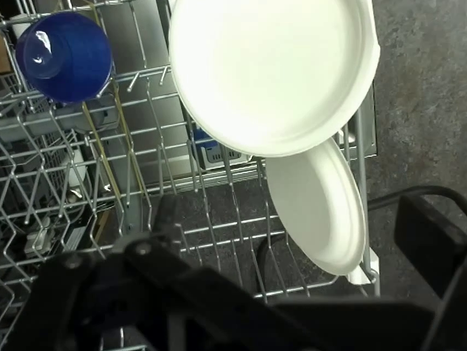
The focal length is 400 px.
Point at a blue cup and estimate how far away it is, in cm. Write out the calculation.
Pixel: (65, 56)
Edge pixels: (22, 74), (109, 43)
Size in the image = √((109 − 22)² + (74 − 43)²) = 92 px
Actual size ≈ 7.7 cm
Depth = focal length × actual size ÷ size in the image = 400 × 7.7 ÷ 92 = 33.5 cm
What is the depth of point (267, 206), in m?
0.44
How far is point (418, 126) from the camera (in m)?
1.11
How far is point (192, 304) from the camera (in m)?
0.09
